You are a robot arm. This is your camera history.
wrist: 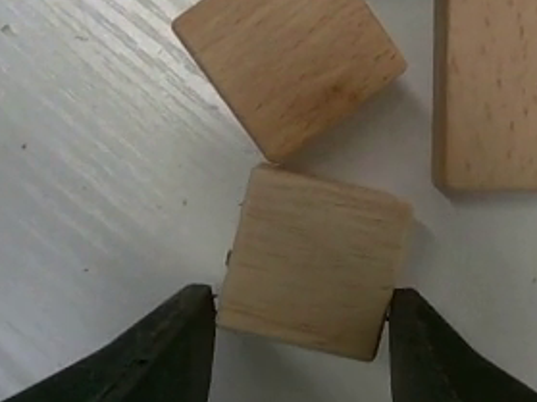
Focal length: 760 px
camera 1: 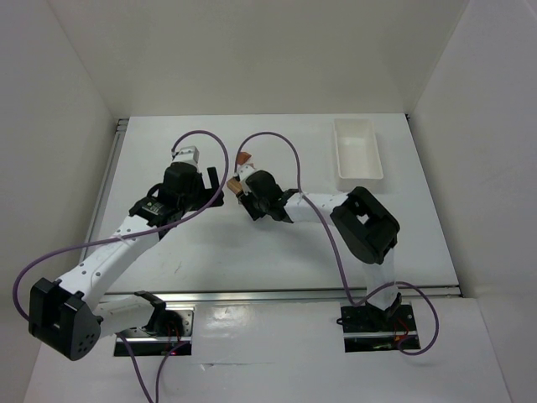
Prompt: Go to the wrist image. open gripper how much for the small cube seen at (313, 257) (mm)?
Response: about 30 mm

